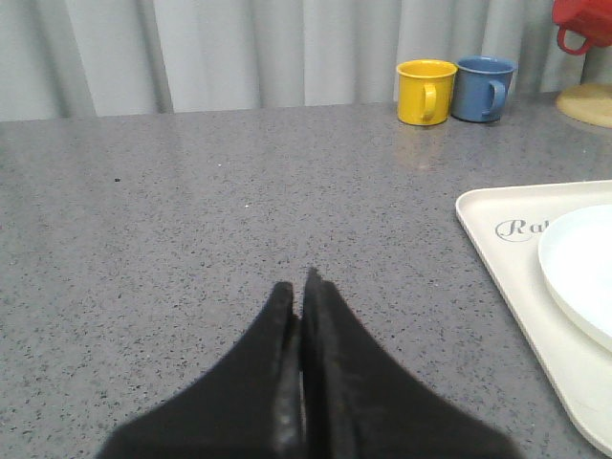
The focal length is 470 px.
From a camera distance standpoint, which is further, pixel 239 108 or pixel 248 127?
pixel 239 108

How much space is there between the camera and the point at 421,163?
53.3 centimetres

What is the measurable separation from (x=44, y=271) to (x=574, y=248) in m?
0.432

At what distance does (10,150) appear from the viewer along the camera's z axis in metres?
0.611

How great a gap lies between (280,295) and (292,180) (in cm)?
40.0

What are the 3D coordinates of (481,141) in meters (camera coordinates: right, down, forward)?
(0.214, -0.082, 0.576)

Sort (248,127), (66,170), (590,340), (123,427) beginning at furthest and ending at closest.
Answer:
1. (248,127)
2. (66,170)
3. (590,340)
4. (123,427)

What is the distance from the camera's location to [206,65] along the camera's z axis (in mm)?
676

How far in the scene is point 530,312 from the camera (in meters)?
0.329

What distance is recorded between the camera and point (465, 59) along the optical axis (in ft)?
2.088

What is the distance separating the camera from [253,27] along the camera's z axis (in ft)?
2.179

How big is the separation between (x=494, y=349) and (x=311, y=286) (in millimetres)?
232

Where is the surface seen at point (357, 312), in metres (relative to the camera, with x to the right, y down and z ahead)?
(0.036, 0.075, 0.338)

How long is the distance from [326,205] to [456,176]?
15.0 centimetres

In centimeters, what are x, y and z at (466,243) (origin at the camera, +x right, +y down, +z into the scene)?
(13.6, 3.0, 40.1)

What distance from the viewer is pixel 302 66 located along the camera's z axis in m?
0.692

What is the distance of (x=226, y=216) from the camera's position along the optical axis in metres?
0.454

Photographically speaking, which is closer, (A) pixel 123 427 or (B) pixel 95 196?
(A) pixel 123 427

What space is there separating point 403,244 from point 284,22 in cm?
40.6

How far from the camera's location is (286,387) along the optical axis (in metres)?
0.078

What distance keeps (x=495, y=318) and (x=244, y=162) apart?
13.12 inches

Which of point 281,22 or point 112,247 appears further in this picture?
point 281,22

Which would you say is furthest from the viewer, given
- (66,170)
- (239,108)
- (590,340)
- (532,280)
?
(239,108)
